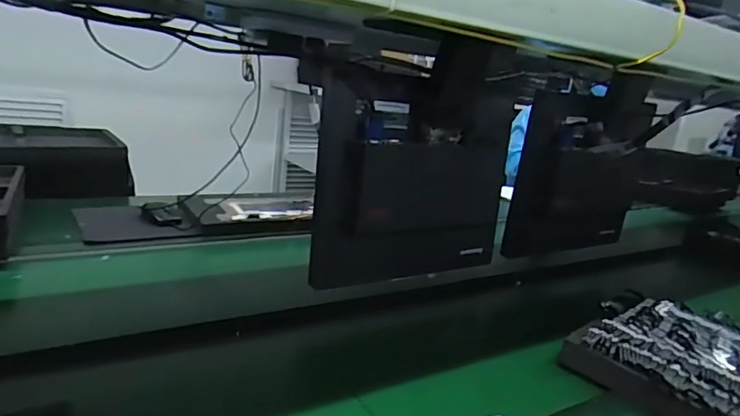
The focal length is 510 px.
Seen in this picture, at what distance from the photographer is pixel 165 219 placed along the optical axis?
1056 millimetres

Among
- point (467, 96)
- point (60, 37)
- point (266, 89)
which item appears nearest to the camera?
point (467, 96)

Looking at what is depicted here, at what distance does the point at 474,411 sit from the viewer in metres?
0.67

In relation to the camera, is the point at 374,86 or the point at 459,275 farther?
the point at 459,275

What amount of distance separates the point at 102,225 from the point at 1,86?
1864 millimetres

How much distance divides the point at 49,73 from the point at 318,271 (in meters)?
2.28

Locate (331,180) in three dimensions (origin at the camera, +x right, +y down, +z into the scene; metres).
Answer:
(-0.054, -0.038, 0.712)

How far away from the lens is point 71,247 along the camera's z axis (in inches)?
35.43

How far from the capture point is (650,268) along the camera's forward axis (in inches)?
57.57

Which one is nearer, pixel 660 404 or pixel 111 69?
pixel 660 404

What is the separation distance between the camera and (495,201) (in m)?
0.90

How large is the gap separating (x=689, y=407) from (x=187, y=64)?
2.37 metres

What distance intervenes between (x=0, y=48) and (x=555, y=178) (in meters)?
2.47

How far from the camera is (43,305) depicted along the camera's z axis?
33.58 inches

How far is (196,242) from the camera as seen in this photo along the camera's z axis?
3.230 feet

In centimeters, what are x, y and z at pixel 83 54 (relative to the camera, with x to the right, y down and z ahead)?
(-133.2, -71.3, 237.3)

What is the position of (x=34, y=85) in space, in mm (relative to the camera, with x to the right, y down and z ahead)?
(-1556, -568, 2361)

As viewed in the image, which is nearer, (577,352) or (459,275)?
(577,352)

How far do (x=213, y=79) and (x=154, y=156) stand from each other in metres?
0.54

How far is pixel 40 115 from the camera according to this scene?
241.1cm

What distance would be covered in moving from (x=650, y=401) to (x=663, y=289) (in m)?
0.97

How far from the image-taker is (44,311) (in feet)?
2.82

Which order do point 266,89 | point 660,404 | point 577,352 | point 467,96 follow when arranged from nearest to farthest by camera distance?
point 660,404 → point 577,352 → point 467,96 → point 266,89
